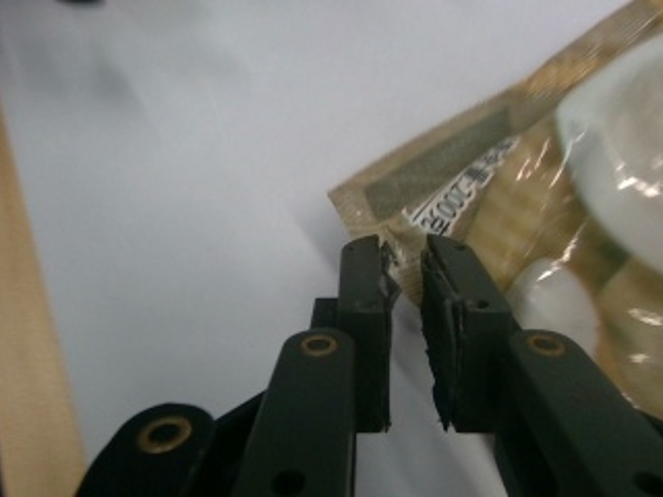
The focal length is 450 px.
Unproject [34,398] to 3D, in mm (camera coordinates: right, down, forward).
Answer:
(-80, 40, 126)

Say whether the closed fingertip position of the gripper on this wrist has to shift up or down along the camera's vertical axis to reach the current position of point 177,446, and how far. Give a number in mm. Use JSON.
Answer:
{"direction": "down", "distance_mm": 17}

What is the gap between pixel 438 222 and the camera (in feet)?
0.358

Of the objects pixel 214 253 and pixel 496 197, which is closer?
pixel 496 197

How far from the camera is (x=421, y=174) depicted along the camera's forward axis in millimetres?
120

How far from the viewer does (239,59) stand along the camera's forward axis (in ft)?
0.550

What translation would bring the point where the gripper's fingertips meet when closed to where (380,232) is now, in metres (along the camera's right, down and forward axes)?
(-0.005, -0.010, 0.000)

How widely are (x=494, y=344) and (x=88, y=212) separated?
13.1cm

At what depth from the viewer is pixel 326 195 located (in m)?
0.141

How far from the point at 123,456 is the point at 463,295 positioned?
2.13 inches

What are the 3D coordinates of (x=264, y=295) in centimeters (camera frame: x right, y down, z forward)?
(-1.9, 1.3, 13.0)

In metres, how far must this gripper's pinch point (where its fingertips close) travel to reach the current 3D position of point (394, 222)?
0.013

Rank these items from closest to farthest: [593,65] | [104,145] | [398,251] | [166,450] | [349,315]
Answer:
[166,450] < [349,315] < [398,251] < [593,65] < [104,145]

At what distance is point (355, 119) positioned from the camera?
15.1 cm

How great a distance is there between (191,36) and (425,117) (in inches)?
3.78

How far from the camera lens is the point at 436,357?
85mm

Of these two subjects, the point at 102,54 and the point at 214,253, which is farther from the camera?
the point at 102,54

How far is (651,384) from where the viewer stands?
8.9cm

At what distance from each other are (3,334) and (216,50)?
116 mm

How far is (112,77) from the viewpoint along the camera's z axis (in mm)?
170

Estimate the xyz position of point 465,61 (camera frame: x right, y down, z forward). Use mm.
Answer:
(47, -67, 156)

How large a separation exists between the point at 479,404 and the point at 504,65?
126 millimetres

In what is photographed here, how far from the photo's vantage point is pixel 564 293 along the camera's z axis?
0.316ft

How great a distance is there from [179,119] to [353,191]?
0.243 ft

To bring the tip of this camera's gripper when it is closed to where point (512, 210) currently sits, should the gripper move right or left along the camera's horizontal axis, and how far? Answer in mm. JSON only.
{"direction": "right", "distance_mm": 28}

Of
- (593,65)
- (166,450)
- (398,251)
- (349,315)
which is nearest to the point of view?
(166,450)

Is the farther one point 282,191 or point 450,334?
point 282,191
